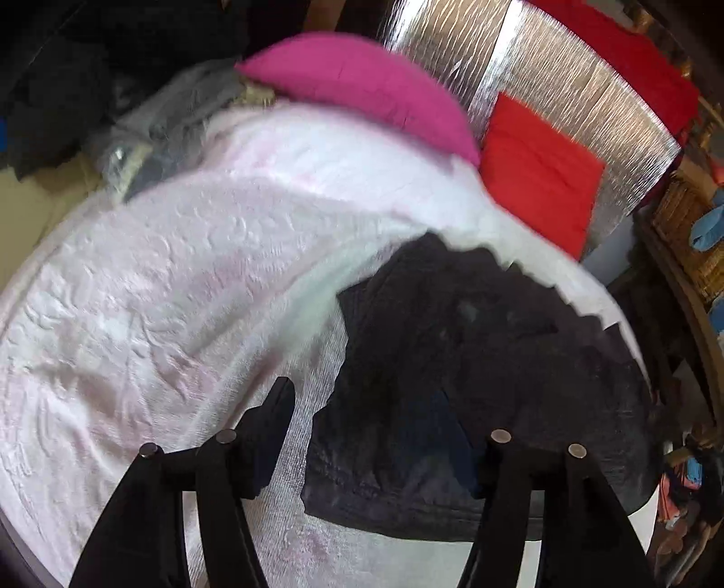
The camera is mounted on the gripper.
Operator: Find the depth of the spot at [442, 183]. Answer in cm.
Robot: 38.1 cm
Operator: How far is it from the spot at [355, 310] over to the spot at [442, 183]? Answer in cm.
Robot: 28.1 cm
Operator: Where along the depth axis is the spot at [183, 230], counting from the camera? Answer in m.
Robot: 0.248 m
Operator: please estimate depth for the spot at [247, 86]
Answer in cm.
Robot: 30.6 cm
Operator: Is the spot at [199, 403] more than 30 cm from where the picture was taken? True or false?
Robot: False
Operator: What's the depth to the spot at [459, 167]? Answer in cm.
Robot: 41.4 cm
